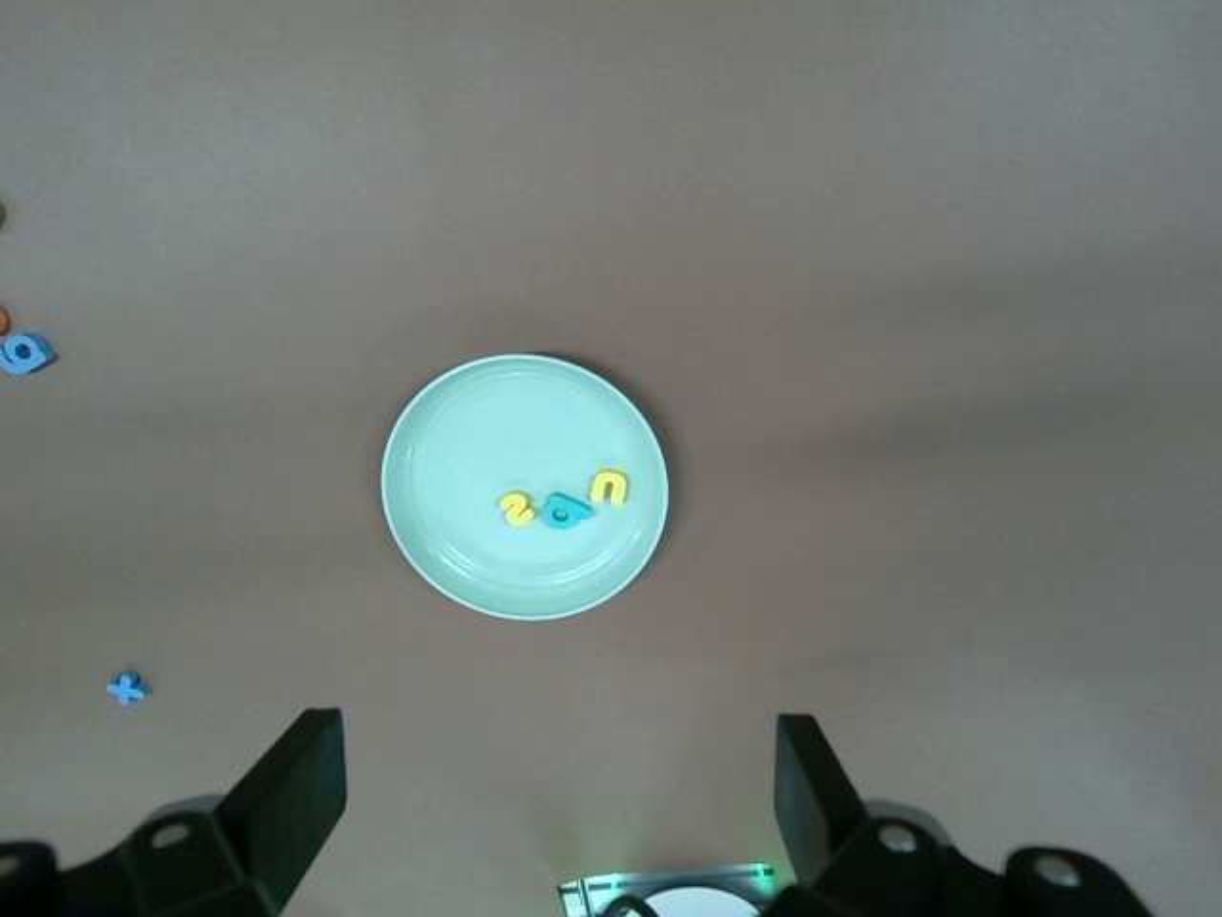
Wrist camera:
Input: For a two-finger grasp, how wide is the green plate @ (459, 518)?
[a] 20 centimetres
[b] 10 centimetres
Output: a
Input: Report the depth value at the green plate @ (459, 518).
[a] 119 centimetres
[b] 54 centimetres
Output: b
